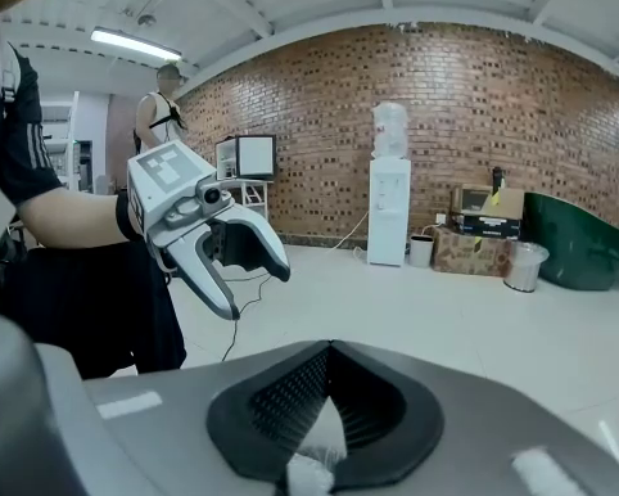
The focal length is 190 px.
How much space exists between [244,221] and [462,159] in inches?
76.72

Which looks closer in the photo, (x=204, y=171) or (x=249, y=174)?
(x=204, y=171)

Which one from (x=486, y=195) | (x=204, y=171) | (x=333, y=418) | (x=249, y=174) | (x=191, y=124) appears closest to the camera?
(x=204, y=171)

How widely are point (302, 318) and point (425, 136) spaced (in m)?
1.78

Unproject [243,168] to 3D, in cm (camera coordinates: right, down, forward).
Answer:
(-68.5, -80.1, 187.5)

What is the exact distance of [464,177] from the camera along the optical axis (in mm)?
1356

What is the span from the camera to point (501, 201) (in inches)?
39.78

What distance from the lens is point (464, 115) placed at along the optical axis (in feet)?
3.92

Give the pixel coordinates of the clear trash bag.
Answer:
[305, 479]

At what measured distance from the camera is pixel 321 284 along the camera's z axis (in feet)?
4.13

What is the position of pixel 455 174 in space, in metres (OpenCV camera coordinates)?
(1.286, -0.670, 1.385)

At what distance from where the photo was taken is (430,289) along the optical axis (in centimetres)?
107.4

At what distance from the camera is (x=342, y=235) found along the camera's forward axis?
79.35 inches

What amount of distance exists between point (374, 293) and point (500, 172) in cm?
149.5

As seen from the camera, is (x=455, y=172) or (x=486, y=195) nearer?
(x=486, y=195)

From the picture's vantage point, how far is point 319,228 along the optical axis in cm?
210.7

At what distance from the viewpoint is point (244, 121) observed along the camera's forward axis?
214.8cm

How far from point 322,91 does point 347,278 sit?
1852 millimetres
